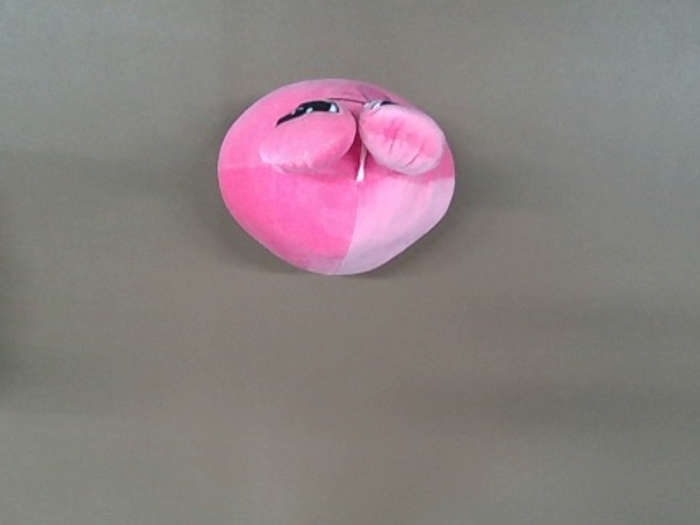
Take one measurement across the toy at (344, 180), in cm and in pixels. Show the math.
Real size ≈ 15.3 cm
Edges: (262, 98), (409, 245)
Size in pixels = √((409 - 262)² + (245 - 98)²) = 208 px
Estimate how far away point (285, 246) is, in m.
0.467
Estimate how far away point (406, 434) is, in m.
0.656
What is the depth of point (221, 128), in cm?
56.1
